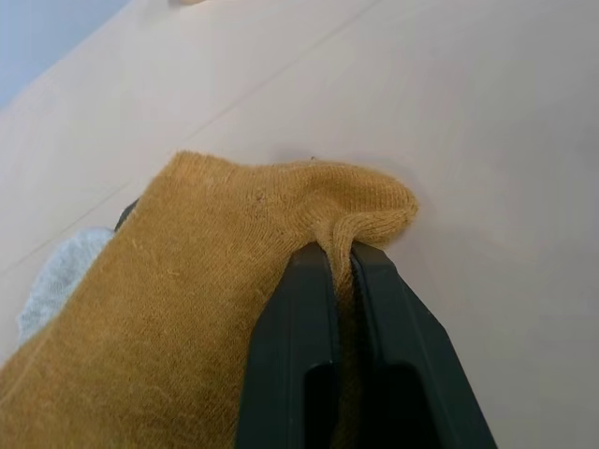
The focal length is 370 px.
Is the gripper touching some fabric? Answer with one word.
Yes
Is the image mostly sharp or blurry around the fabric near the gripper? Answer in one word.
Sharp
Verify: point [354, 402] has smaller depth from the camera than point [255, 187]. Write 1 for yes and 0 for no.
1
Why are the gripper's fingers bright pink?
The gripper's fingers aren't pink; they are black.
